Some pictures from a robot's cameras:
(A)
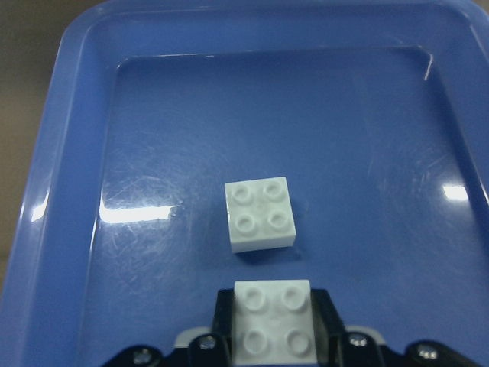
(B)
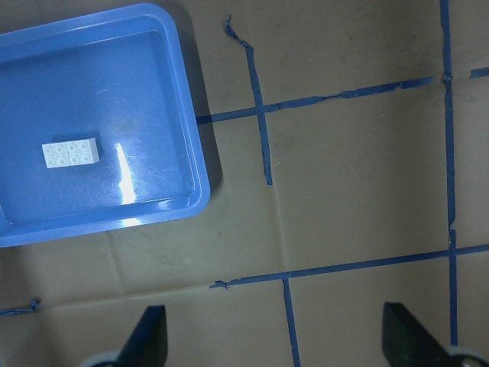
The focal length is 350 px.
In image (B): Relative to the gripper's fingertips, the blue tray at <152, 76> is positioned 13.2 centimeters to the left, 16.7 centimeters up and 30.9 centimeters forward.
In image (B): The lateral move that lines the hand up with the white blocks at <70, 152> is 24.3 centimeters to the left.
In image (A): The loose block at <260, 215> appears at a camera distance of 17.2 centimeters.
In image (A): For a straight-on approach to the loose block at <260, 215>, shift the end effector 0.5 centimeters to the left and 4.2 centimeters up.
